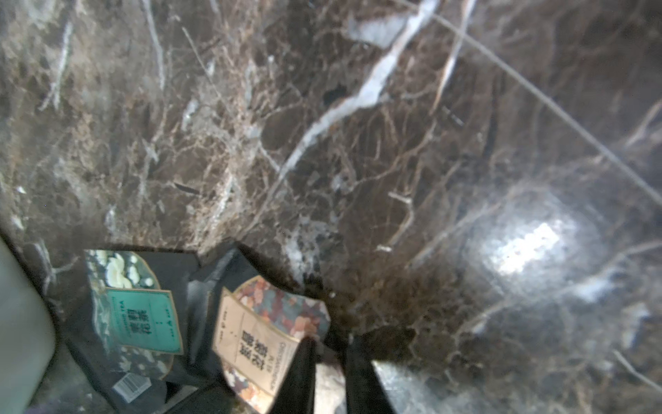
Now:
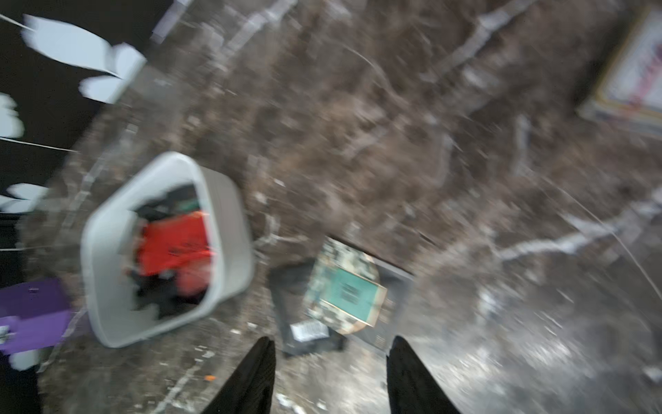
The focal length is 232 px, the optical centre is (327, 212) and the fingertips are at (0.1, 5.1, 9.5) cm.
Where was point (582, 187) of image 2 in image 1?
out of view
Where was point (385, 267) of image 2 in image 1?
[159, 261]
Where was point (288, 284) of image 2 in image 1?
[83, 333]
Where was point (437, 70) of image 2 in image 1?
out of view
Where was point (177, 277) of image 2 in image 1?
out of view
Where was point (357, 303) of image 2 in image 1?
[151, 330]
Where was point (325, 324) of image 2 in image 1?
[140, 374]
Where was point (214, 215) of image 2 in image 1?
out of view
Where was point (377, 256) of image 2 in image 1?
[149, 248]
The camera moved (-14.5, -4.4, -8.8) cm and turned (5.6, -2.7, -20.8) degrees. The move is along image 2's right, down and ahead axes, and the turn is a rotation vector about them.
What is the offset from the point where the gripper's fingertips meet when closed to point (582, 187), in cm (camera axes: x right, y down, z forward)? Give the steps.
Same point in image 1: out of view, so can't triangulate
Depth ≈ 16.5 cm
Right of the camera = (x − centre x) × depth ÷ focal length = (582 − 327) × 16.5 ÷ 232 = 18.1 cm
Down from the camera = (y − centre y) × depth ÷ focal length = (187 − 212) × 16.5 ÷ 232 = -1.8 cm
Offset = (right, down, depth) − fingertips = (18.1, -1.8, 16.5) − (0.1, 5.1, 9.5) = (18.0, -6.9, 7.0) cm
Between the fingers? no
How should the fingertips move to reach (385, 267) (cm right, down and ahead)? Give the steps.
Same point in image 1: (159, 261)
Lens distortion: small
Corrected for the turn = (159, 261) rotated by (-5.6, 2.7, 20.8) degrees = (163, 222)
Disparity in x = 163 − 385 = -222 px
Pixels from centre = 163 − 327 = -164 px
Depth = (focal length × move right − pixels from centre × move ahead) ÷ disparity = (232 × (-14.5) − (-164) × (-8.8)) ÷ (-222) = (-3364 − 1443.2) ÷ (-222) = -4807.2 ÷ (-222) = 21.7 cm
Right of the camera ≈ 5.4 cm
Down from the camera ≈ 4.8 cm
Offset = (right, down, depth) − fingertips = (5.4, 4.8, 21.7) − (0.1, 5.1, 9.5) = (5.3, -0.3, 12.2) cm
Between the fingers? no
